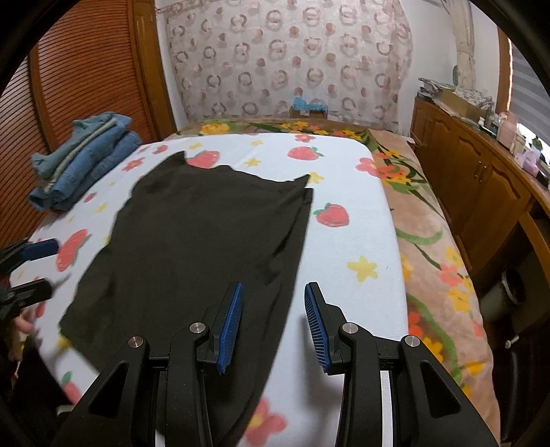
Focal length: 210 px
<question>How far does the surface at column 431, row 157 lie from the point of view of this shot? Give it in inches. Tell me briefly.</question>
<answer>That's 50.4 inches.</answer>
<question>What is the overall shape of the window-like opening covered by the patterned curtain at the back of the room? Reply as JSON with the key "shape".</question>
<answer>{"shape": "rectangular"}</answer>
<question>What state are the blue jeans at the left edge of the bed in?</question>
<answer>Folded and stacked</answer>
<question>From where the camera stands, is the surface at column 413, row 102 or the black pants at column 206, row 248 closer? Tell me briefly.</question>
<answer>The closer one is the black pants at column 206, row 248.</answer>
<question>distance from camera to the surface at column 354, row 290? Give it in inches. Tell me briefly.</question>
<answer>Depth: 5.6 inches.</answer>
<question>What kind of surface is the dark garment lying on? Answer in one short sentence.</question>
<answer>It is lying on a white surface printed with strawberries and yellow flowers or stars.</answer>
